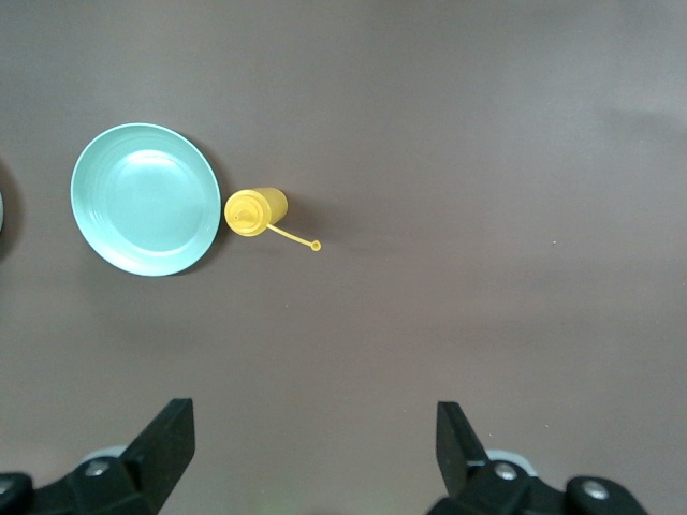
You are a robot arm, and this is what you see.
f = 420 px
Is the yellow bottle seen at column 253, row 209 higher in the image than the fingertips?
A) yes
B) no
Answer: A) yes
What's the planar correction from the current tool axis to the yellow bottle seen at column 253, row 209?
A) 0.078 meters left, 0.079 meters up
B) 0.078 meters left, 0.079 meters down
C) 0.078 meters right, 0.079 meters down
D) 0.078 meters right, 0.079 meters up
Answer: A) 0.078 meters left, 0.079 meters up
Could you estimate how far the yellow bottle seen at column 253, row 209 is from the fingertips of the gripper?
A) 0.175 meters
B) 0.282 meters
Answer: B) 0.282 meters
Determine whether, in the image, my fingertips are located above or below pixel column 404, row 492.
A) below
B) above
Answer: B) above
